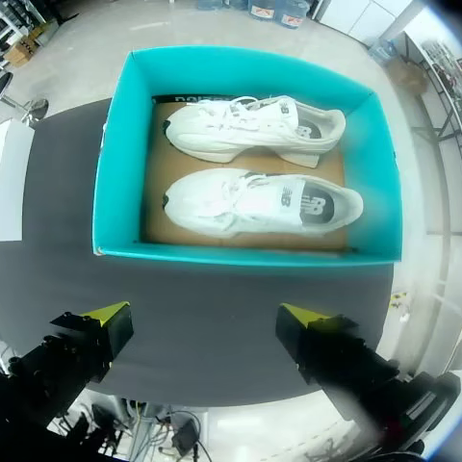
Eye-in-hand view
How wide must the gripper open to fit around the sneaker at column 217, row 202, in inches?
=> 3.0 in
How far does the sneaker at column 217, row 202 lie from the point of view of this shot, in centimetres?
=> 25.9 cm
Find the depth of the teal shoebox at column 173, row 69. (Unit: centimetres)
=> 23.8 cm
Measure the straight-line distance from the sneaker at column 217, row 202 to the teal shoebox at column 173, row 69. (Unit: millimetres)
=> 226 mm
